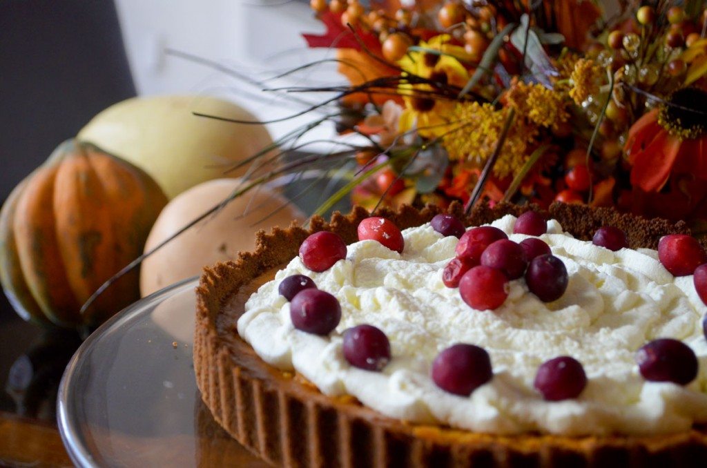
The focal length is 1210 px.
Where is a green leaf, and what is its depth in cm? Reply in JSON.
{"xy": [348, 188], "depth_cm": 54.2}
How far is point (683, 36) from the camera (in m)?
0.502
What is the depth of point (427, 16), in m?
0.580
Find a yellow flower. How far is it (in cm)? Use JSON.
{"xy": [428, 94], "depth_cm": 53.7}
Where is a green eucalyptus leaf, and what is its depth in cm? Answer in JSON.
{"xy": [487, 59], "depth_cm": 50.8}
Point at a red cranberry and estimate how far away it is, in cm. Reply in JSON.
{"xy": [462, 369], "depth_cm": 37.0}
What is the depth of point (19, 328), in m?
0.641
